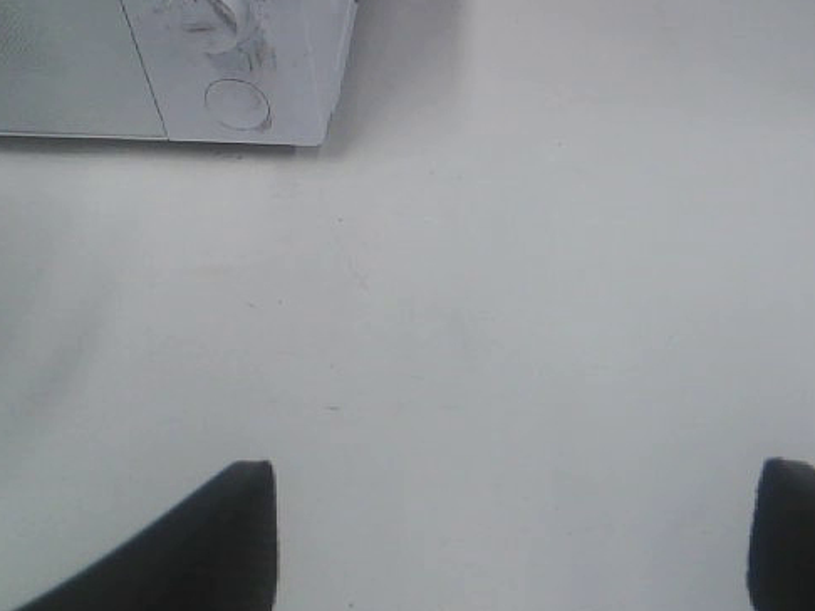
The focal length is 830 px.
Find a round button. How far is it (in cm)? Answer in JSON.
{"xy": [237, 101], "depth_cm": 48.6}
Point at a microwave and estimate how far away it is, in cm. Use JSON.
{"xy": [210, 37], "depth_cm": 43.6}
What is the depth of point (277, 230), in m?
0.489
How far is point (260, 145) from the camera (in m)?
0.536
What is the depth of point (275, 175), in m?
0.519
